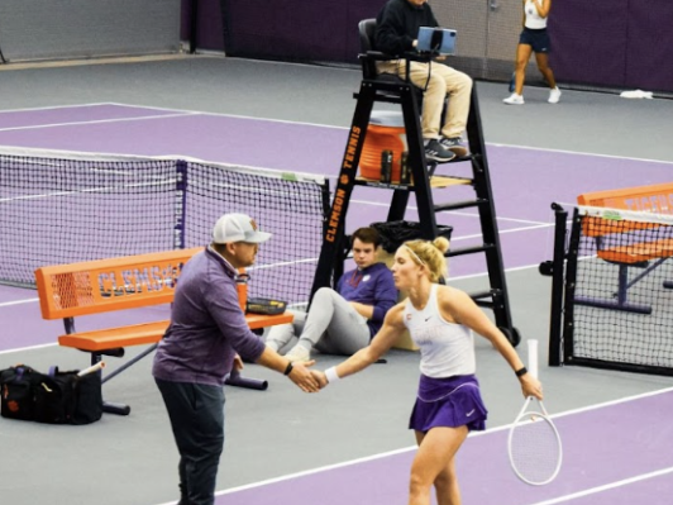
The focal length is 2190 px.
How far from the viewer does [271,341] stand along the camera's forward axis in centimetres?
1212

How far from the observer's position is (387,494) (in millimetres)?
12570

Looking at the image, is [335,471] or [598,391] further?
[598,391]

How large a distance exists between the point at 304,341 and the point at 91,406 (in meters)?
2.84

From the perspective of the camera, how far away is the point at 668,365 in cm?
1620

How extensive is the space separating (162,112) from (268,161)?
5.75 metres

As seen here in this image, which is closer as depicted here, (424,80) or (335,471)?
(335,471)

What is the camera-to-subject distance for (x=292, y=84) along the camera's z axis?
1440 inches

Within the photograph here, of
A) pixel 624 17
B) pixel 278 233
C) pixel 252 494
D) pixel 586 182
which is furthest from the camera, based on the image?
pixel 624 17

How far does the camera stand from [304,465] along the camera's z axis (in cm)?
1318

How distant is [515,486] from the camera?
1281 centimetres

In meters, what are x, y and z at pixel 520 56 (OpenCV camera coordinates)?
(2.91, -3.10, 34.57)

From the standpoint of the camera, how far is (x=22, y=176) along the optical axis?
2503 cm

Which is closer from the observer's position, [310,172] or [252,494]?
[252,494]

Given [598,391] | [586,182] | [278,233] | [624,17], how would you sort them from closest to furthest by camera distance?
[598,391], [278,233], [586,182], [624,17]

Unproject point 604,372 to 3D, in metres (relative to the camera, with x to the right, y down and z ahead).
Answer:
(1.97, 0.88, 16.04)

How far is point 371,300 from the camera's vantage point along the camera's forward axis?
16.1 meters

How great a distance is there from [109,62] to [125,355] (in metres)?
23.7

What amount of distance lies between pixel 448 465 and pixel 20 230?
11073mm

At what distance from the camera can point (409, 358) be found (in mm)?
16316

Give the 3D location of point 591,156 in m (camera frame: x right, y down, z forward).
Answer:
(3.28, -1.24, 28.12)

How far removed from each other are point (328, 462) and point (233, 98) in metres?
21.2

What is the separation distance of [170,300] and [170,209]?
21.0 ft
